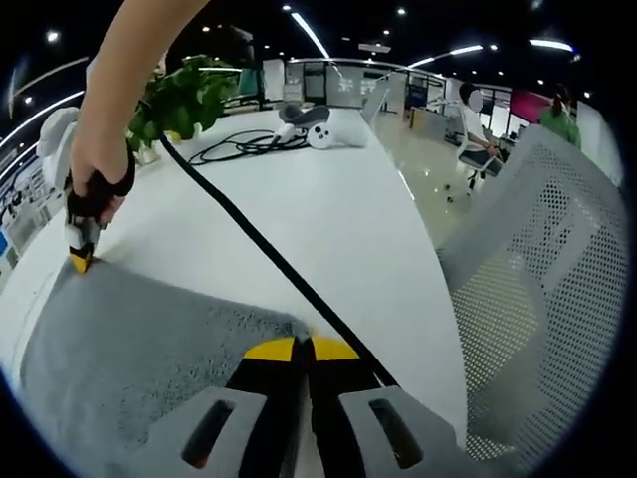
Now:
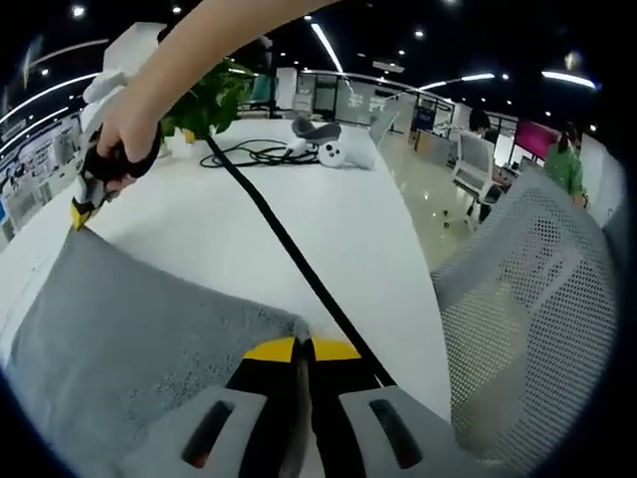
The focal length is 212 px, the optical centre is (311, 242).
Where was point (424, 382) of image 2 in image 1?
[435, 376]
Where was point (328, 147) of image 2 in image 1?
[317, 130]
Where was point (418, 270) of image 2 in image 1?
[422, 249]
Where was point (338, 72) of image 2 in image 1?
[325, 58]
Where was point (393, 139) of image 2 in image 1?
[387, 119]
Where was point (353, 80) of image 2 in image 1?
[341, 64]
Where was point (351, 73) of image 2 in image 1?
[338, 57]
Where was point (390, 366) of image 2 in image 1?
[396, 361]
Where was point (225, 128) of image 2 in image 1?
[211, 126]
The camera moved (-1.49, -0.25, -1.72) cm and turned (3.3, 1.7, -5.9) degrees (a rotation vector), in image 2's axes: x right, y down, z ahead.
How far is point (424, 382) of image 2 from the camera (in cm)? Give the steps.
Same point in image 1: (435, 376)
Lens distortion: too large to triangulate
Depth ≈ 11.5 cm
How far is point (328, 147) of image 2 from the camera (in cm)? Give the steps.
Same point in image 1: (317, 130)
Lens distortion: too large to triangulate
Depth ≈ 46.6 cm
